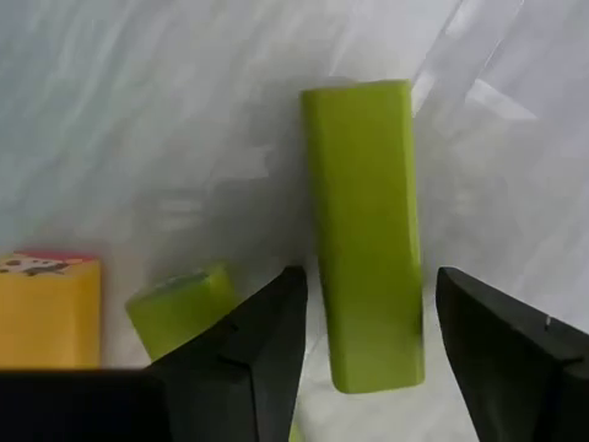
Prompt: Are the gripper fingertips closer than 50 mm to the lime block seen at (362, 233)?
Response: yep

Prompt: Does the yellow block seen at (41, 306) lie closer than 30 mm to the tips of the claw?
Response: nope

